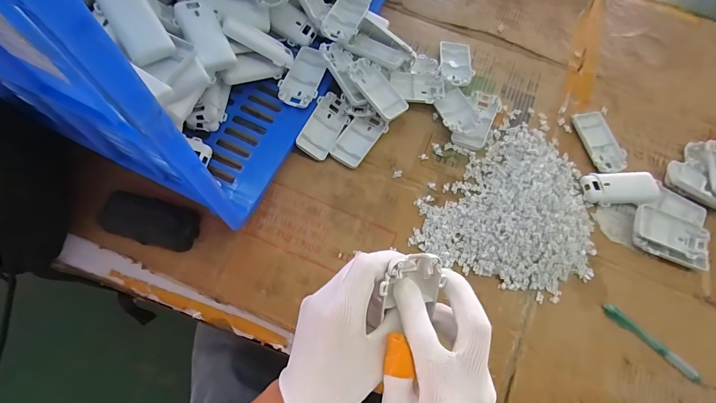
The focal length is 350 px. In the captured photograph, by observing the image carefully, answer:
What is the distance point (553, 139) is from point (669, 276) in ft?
0.754

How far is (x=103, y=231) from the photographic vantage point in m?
0.427

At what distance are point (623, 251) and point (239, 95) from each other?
54.6 cm

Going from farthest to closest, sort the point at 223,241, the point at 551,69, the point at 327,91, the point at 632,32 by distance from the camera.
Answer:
the point at 632,32 → the point at 551,69 → the point at 327,91 → the point at 223,241

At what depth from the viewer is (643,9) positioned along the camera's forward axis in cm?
62.9

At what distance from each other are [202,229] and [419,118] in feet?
1.073

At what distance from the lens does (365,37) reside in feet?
1.687

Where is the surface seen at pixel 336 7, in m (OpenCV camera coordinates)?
(-0.031, -0.271, 0.495)

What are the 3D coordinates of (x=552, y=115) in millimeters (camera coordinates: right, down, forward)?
(289, -127, 524)

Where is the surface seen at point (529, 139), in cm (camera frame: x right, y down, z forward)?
(24.5, -8.9, 50.3)

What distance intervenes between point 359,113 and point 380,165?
0.264 feet

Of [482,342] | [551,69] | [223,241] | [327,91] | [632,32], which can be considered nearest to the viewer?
[482,342]

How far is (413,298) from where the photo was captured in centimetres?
25.6

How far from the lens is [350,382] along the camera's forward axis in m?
0.247

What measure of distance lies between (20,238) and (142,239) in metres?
0.120

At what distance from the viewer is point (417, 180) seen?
1.569ft

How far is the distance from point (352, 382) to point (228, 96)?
379 mm

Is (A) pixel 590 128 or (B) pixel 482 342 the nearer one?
(B) pixel 482 342

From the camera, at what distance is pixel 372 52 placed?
1.664 ft

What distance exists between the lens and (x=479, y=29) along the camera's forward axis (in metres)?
0.581

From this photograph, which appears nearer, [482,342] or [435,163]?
[482,342]

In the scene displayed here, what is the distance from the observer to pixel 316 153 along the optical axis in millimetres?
472

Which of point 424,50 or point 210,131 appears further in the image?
point 424,50
